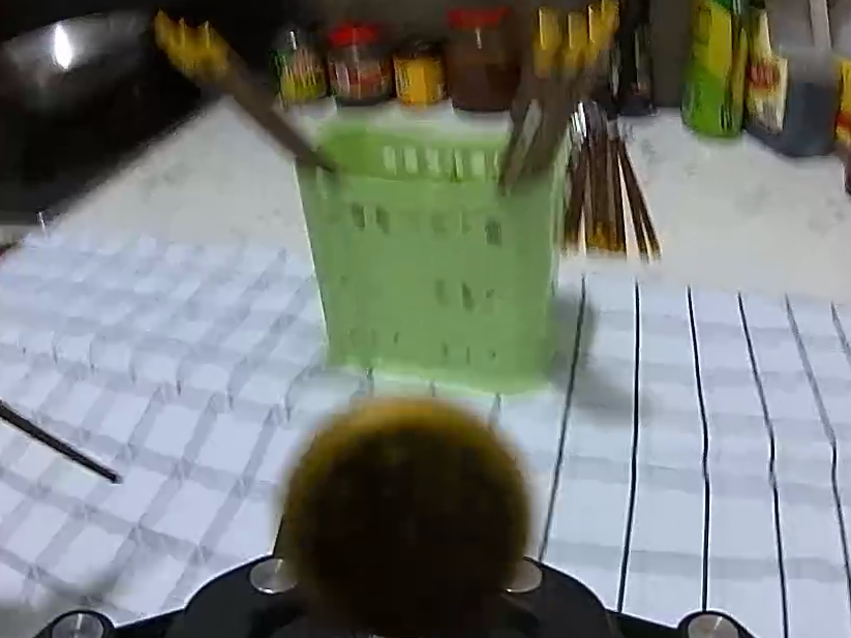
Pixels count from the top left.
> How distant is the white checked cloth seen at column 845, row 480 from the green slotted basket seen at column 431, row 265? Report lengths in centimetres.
26.2cm
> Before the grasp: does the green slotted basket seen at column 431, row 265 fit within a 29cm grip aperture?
Yep
